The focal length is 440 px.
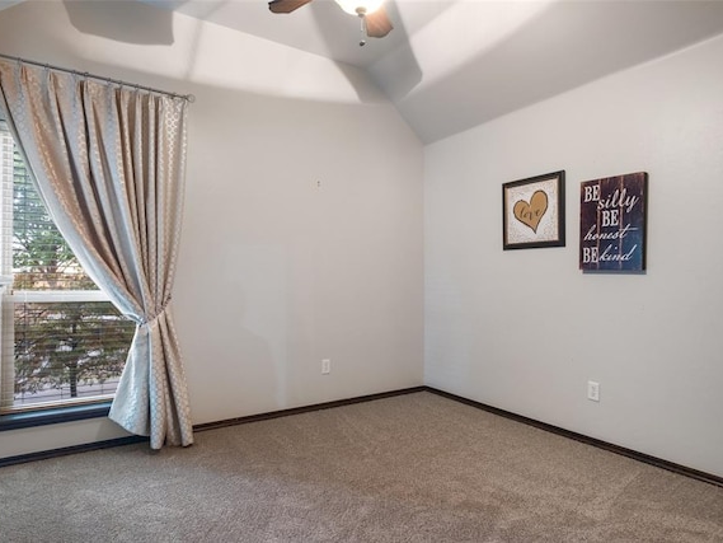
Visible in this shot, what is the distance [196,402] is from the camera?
3.04 meters

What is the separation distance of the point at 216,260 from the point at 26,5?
5.88 feet

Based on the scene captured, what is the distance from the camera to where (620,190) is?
265cm

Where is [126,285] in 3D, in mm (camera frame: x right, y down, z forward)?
(-1429, 85, 2677)

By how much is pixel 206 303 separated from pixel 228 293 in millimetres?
165

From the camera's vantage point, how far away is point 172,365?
2.73m

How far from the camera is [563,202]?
2.99 metres

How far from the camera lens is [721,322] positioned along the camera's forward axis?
2266 mm

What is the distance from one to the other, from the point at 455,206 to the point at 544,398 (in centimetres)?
169

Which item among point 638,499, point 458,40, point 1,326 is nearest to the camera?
point 638,499

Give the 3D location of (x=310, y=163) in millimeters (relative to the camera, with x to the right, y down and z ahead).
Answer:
(-407, -864, 3531)

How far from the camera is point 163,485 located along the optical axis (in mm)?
2263

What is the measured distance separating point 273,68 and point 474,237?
6.77ft

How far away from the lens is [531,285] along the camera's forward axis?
126 inches

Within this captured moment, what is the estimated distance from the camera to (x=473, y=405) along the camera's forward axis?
3.61 metres

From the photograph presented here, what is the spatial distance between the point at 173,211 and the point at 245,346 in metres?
1.08

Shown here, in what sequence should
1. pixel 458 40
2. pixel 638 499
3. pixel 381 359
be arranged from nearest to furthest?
pixel 638 499, pixel 458 40, pixel 381 359

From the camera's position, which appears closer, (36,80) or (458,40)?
(36,80)

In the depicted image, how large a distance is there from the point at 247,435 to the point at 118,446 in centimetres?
77

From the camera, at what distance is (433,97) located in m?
3.61

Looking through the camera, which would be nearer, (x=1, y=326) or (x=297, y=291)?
(x=1, y=326)

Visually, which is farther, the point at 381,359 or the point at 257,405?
the point at 381,359

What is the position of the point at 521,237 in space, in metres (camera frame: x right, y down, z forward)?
(1.18, -0.25, 3.26)
